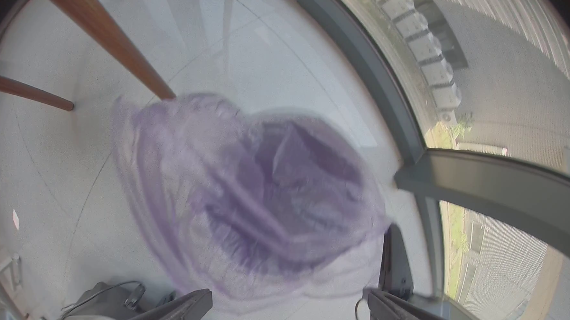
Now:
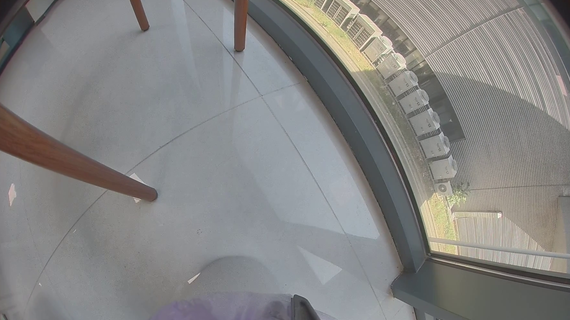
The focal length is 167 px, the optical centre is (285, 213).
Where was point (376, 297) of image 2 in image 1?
[382, 185]
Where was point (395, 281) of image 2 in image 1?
[397, 173]
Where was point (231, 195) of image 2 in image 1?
[248, 97]
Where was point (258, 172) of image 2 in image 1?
[268, 77]
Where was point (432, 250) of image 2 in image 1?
[428, 144]
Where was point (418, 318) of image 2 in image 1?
[422, 215]
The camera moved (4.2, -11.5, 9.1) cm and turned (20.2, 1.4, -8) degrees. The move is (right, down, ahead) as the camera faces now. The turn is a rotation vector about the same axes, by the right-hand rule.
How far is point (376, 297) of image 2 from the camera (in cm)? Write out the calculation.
Match in image 1: (382, 185)
Lens distortion: too large to triangulate
Depth ≈ 43.2 cm
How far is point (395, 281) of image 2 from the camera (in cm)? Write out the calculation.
Match in image 1: (397, 173)
Lens distortion: too large to triangulate
Depth ≈ 42.7 cm
